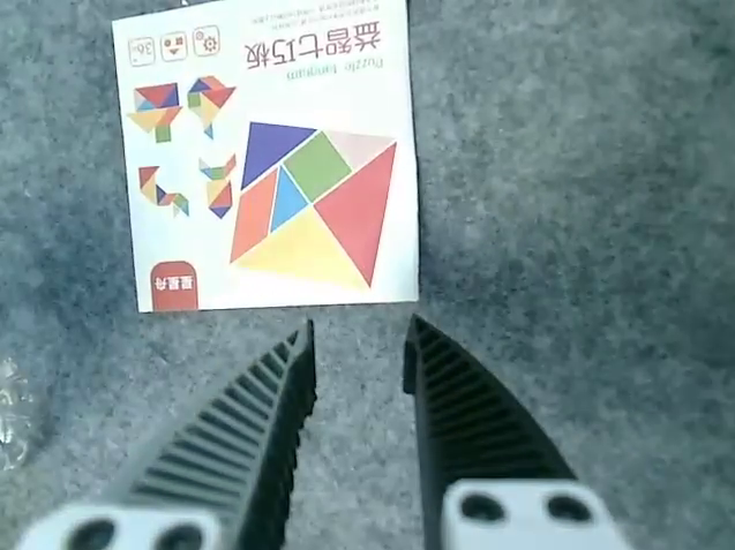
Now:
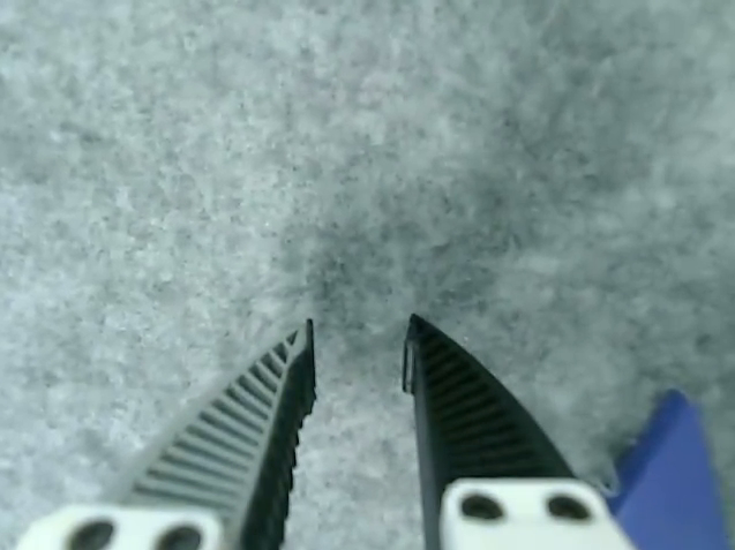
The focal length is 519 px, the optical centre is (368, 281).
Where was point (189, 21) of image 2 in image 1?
out of view
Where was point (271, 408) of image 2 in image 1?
on the gripper
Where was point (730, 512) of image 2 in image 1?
out of view
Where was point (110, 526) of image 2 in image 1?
on the gripper
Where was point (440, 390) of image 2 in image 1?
on the gripper
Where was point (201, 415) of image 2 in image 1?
on the gripper
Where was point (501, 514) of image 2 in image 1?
on the gripper
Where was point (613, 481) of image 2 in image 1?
out of view
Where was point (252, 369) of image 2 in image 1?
on the gripper
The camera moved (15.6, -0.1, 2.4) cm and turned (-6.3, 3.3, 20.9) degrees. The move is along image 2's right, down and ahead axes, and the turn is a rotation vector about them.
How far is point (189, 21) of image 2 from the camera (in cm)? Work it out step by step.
Same point in image 1: out of view, so can't triangulate
Depth by eye ≈ 10.8 cm
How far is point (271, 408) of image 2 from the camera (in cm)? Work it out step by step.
Same point in image 1: it moves with the camera, so can't triangulate
Depth by eye ≈ 9.5 cm
